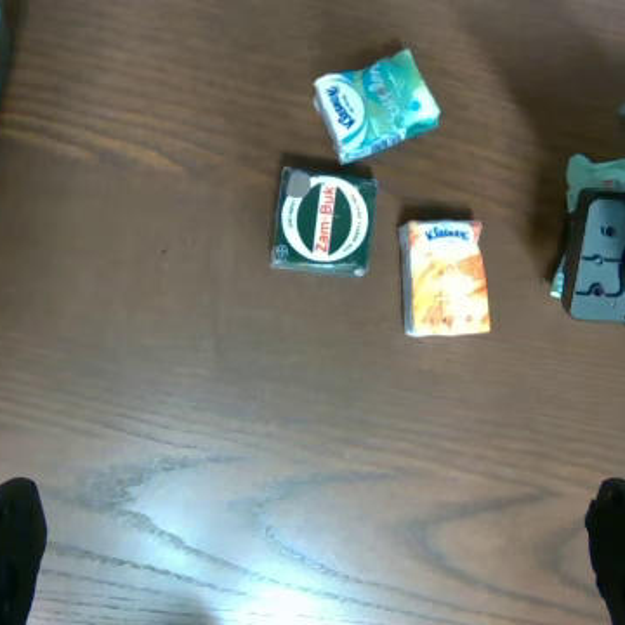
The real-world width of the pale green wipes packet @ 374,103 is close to 3 inches.
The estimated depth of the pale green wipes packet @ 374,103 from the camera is 14 inches.
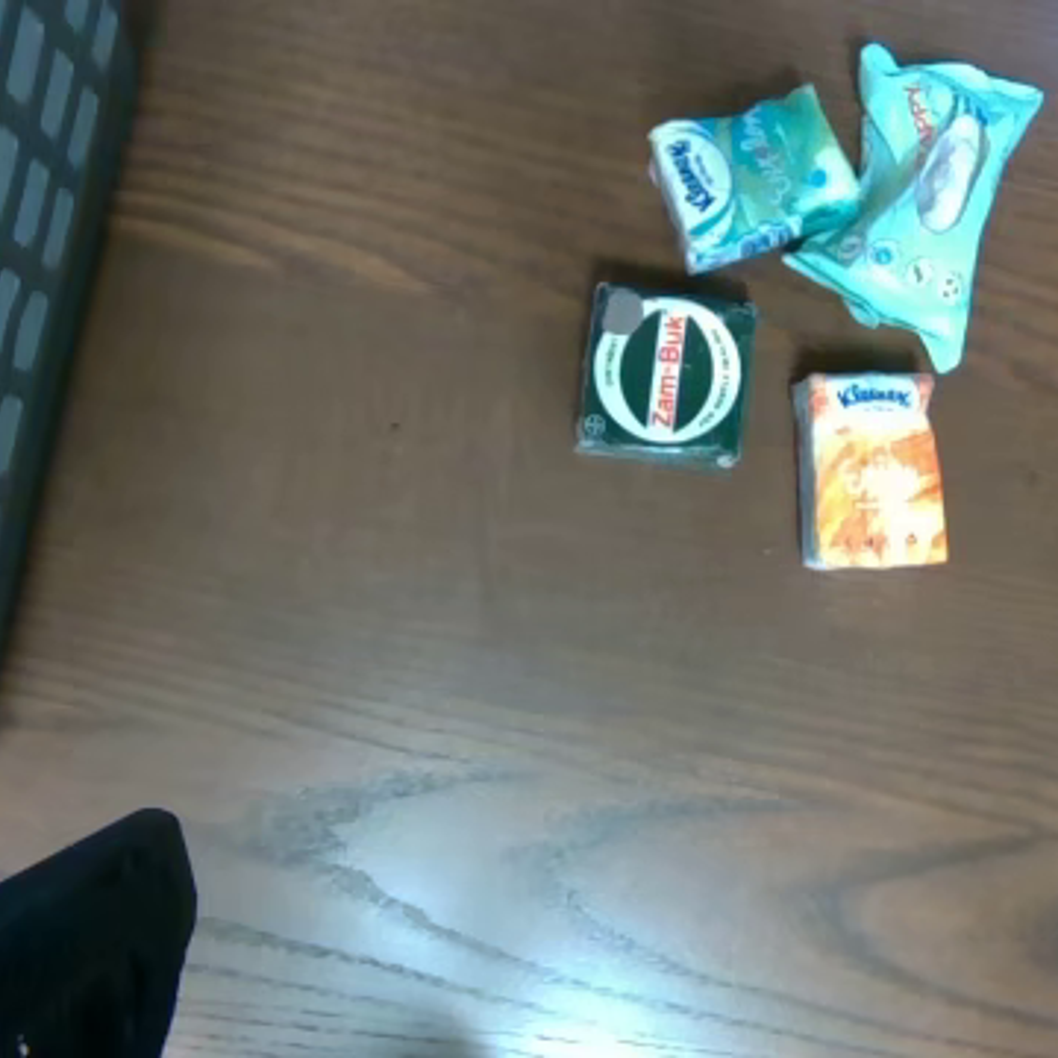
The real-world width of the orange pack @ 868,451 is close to 2 inches.
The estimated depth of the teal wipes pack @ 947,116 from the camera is 14 inches.
